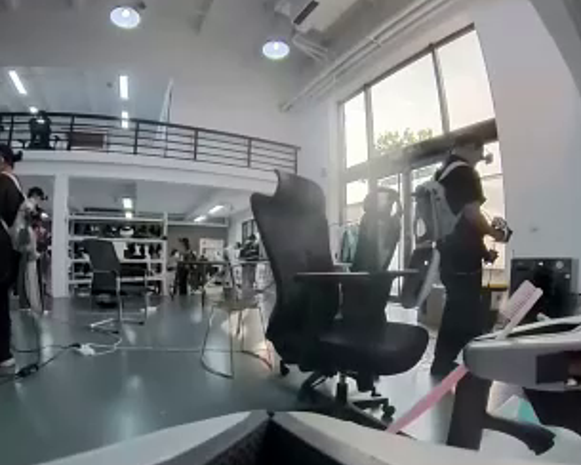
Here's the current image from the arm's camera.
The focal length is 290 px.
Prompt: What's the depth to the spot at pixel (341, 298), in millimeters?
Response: Estimated at 1405 millimeters.

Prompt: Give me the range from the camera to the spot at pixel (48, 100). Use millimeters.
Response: 5174 millimeters or so.

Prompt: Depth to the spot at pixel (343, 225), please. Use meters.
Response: Roughly 5.905 meters.

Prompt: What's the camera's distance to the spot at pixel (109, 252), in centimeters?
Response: 273.1 centimeters or so.

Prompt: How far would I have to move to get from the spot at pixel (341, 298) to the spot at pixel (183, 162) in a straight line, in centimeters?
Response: Around 495.0 centimeters, point to point.

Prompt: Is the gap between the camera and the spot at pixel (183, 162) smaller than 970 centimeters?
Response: yep

